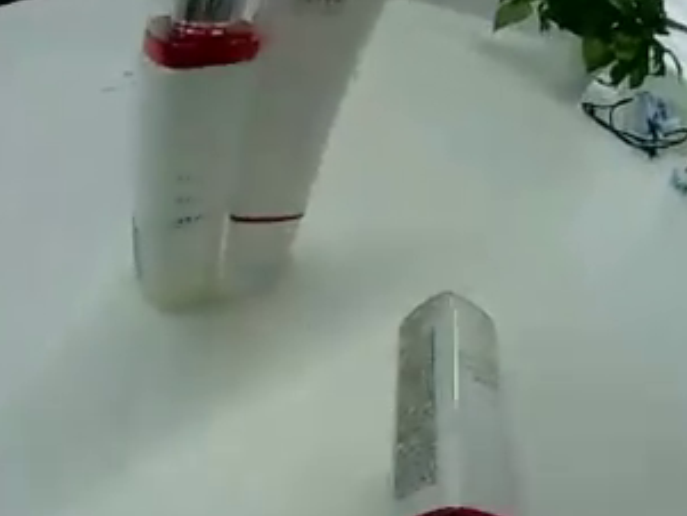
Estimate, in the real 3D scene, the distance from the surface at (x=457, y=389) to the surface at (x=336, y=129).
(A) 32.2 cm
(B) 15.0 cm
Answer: (A)
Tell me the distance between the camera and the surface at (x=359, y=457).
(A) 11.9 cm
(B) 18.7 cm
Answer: (B)
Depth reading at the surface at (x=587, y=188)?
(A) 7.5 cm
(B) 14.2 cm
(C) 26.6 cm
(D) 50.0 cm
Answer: (D)
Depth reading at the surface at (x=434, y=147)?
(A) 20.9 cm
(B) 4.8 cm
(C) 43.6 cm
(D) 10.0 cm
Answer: (C)
